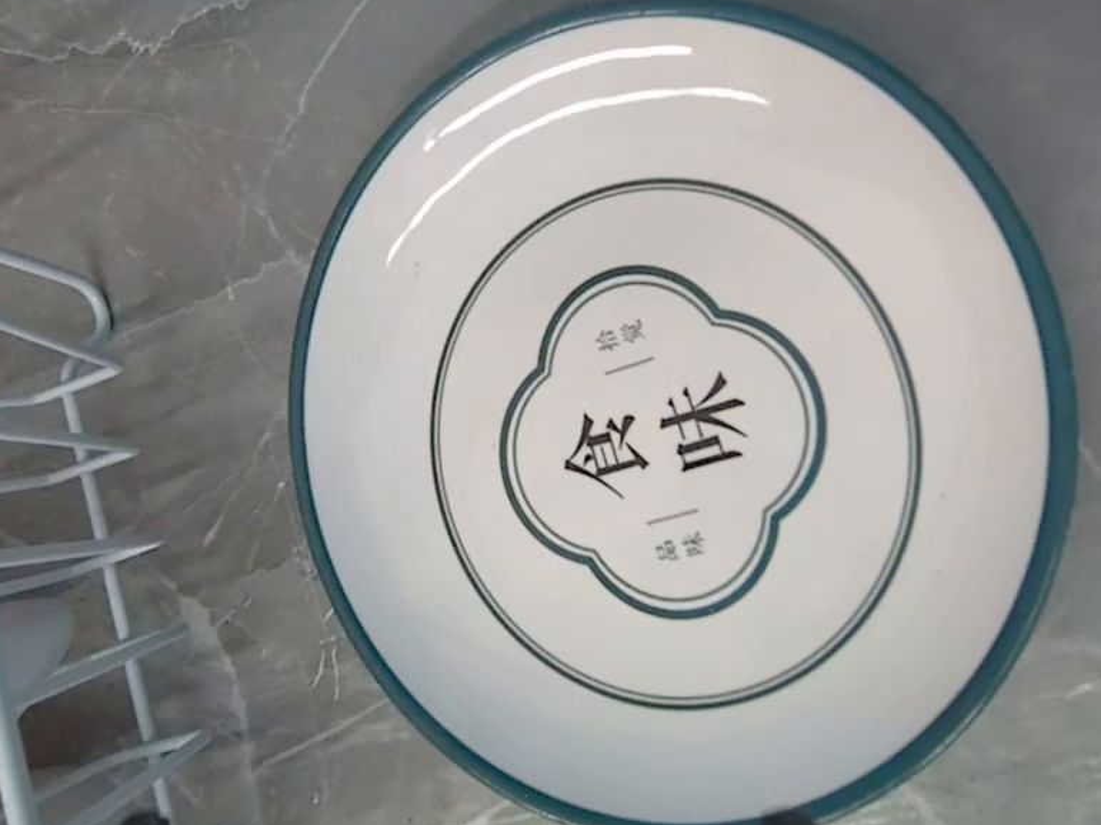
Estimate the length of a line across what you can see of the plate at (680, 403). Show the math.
Physical size ≈ 17.6 cm
Opposite edges: (303, 512), (1059, 323)
Size in the image = √((1059 - 303)² + (512 - 323)²) = 779 px
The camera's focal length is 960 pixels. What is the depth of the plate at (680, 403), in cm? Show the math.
Depth = focal length × physical size / size in the image = 960 × 17.6 / 779 = 21.7 cm
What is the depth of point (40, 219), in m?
0.318
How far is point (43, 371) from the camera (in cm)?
31.5
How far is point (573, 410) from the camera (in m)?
0.236
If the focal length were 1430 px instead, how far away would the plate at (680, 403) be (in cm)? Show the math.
Depth = focal length × physical size / size in the image = 1430 × 17.6 / 779 = 32.3 cm
